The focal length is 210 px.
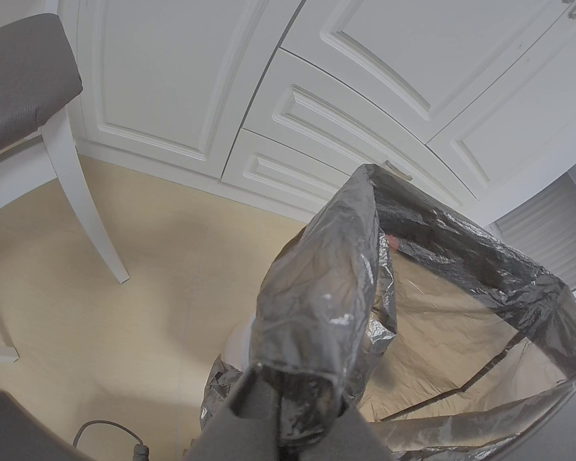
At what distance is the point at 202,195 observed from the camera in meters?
0.596

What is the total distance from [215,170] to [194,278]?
284 millimetres

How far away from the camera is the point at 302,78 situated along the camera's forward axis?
330mm

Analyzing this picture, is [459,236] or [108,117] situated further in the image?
[108,117]

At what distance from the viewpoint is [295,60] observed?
30.1 centimetres

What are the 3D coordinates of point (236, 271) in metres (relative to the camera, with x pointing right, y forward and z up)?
(-0.137, 0.538, -0.109)

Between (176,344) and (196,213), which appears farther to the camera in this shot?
(196,213)

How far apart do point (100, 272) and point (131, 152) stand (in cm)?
31.9

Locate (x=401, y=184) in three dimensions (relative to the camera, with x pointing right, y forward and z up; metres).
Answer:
(0.082, 0.137, 0.033)

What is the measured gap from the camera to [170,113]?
37.7 centimetres

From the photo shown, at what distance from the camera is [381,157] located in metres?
0.474

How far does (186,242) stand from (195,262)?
61 millimetres

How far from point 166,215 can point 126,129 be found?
0.798 ft

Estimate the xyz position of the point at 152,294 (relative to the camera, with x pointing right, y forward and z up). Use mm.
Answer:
(-306, 409, -146)

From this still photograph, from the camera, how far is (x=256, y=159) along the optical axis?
0.496 m

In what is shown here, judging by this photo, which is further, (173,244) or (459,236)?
(173,244)

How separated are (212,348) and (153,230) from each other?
324 millimetres

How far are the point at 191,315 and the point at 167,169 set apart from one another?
1.285 ft

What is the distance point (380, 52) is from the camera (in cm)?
27.6

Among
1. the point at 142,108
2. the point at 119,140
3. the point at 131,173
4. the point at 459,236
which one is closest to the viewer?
the point at 459,236

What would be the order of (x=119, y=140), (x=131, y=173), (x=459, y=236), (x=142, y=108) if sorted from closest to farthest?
(x=459, y=236)
(x=142, y=108)
(x=119, y=140)
(x=131, y=173)

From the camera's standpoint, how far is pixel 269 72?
0.321 meters

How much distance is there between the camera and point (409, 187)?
5.44 inches
